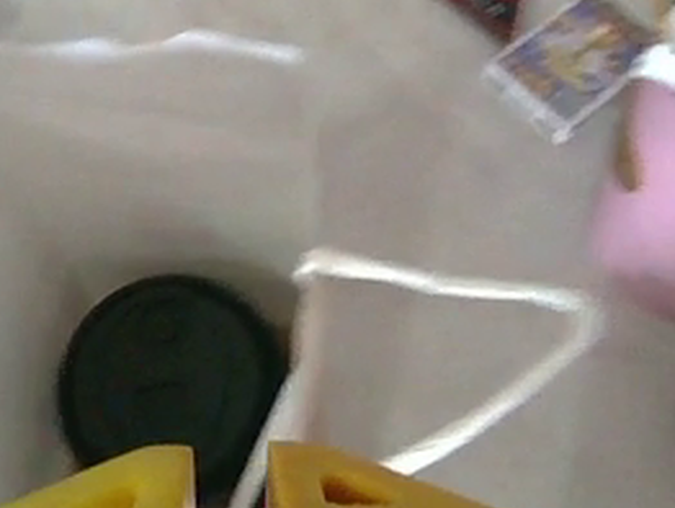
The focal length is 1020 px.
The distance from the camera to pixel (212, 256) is 40.9 cm.
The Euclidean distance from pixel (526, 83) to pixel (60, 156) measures 31.6 cm.
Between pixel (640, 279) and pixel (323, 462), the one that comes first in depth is pixel (323, 462).
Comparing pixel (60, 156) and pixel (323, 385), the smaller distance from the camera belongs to pixel (60, 156).
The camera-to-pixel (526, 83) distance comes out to 57.9 cm.
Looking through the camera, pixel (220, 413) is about 37.1 cm away.
